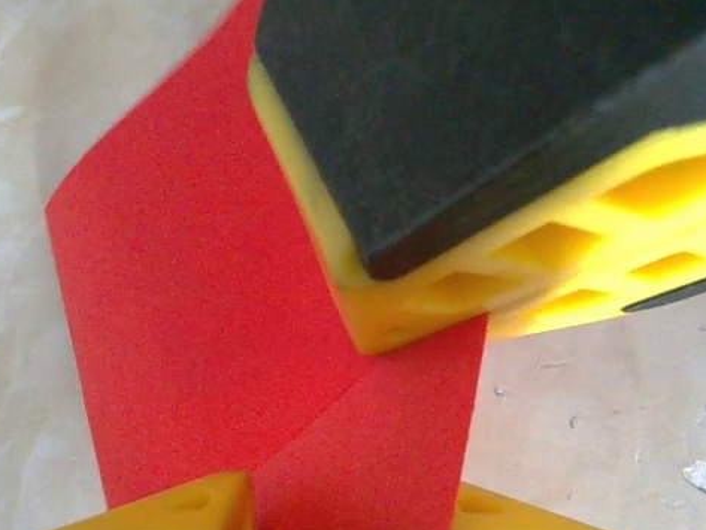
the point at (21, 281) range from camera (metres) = 0.158
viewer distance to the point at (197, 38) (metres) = 0.188
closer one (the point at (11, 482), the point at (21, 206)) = point at (11, 482)
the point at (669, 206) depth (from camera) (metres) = 0.047
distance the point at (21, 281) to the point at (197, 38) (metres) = 0.093
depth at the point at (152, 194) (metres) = 0.156
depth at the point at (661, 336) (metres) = 0.138
